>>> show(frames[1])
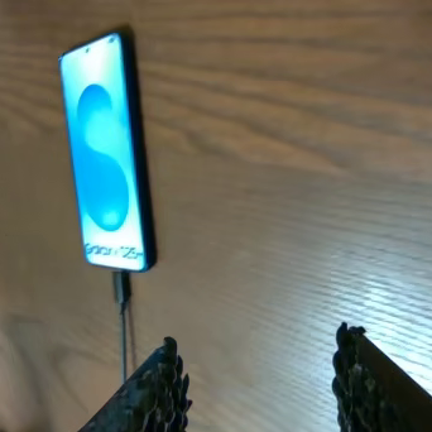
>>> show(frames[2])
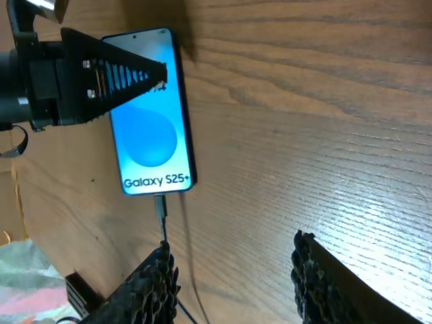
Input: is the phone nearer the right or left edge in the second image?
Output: left
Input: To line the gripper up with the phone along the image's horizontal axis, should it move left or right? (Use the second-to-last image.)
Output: left
